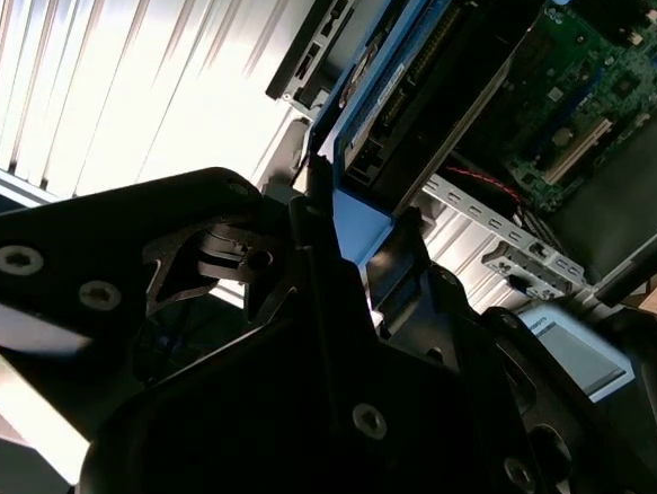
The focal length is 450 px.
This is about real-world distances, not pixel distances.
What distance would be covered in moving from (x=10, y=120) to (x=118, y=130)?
0.127 metres

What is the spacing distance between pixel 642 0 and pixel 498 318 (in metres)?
0.448

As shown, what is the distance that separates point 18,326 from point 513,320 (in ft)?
0.368

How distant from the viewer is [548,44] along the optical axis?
1.406ft

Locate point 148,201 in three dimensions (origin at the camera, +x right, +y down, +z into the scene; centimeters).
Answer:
(-3.6, -0.9, 8.9)

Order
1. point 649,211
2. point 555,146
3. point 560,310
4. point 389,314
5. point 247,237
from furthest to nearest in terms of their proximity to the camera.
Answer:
1. point 560,310
2. point 555,146
3. point 649,211
4. point 389,314
5. point 247,237

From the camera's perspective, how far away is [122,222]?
0.268 ft

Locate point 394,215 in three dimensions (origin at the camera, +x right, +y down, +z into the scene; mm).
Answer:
(22, -10, 145)

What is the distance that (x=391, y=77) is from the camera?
0.134 m

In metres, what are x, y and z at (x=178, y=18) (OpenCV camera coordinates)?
(-0.151, -0.231, 0.442)

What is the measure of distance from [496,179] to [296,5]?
0.857 feet

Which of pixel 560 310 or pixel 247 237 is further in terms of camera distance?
pixel 560 310

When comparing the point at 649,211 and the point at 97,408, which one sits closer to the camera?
the point at 97,408

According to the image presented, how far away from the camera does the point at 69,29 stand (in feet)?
1.478

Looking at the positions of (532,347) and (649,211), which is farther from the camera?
(649,211)

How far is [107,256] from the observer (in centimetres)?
7.4

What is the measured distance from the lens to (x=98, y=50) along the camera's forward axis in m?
0.461

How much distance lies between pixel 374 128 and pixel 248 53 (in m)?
0.376

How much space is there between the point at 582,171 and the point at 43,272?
54.9cm

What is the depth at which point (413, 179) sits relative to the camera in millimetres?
140

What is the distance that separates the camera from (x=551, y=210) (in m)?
0.527

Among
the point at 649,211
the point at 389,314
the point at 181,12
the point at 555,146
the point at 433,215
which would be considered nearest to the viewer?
the point at 389,314

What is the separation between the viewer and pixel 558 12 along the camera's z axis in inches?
16.25
